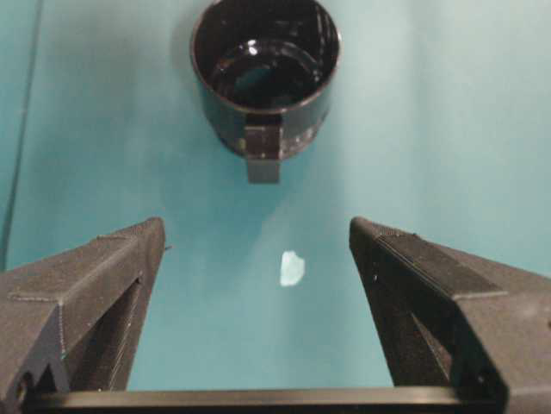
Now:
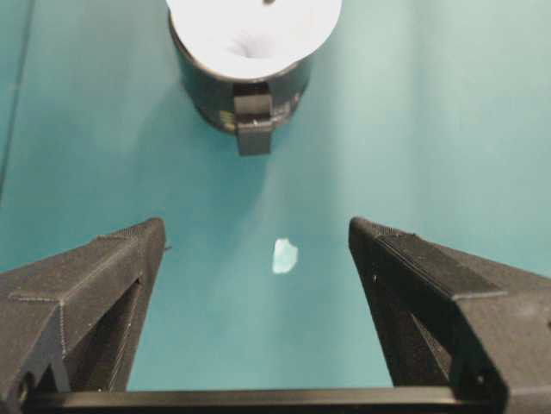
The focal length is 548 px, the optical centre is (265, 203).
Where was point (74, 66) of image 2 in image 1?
[81, 85]
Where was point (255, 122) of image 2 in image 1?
moved
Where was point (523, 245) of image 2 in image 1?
[529, 252]
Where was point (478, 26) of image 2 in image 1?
[479, 34]
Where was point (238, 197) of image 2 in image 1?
[244, 210]
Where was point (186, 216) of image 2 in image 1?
[193, 230]
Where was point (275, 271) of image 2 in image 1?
[282, 283]
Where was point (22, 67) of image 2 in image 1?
[31, 88]
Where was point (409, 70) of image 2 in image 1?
[411, 80]
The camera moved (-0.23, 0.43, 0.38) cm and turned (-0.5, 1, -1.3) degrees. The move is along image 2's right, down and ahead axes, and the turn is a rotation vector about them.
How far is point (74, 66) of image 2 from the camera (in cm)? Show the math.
Same point in image 1: (81, 85)
Lens distortion: small
Without the rotation = (81, 85) rotated by (0.5, -1, 1.3) degrees = (73, 75)
Disparity in y = 75 − 66 = 9 px, too small to triangulate
Depth ≈ 31.8 cm
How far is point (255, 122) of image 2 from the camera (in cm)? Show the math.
Same point in image 1: it moved, so can't triangulate
Depth ≈ 24.3 cm
